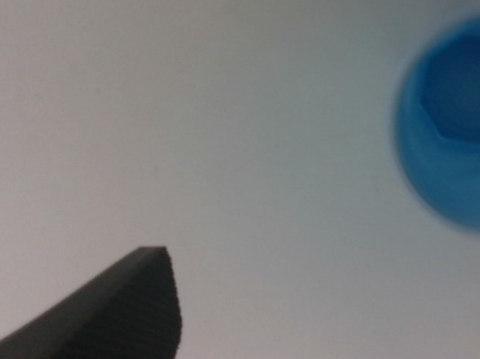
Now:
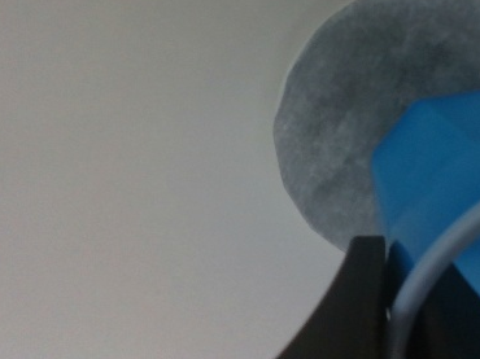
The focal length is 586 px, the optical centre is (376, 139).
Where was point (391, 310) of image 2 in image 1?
on the gripper
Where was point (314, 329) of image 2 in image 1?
on the gripper
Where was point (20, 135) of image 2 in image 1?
out of view
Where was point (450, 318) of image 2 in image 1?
on the gripper
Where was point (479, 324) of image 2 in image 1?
on the gripper
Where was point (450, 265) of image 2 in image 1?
on the gripper
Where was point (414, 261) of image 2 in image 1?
on the gripper
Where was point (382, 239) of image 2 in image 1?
on the gripper
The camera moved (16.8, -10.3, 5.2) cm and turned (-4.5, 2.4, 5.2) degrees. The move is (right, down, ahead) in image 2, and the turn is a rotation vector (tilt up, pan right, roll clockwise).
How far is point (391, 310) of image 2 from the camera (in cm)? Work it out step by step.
In image 1: it moves with the camera, so can't triangulate
Depth: about 10.2 cm
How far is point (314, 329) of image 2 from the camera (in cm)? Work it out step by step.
In image 1: it moves with the camera, so can't triangulate
Depth: about 8.1 cm
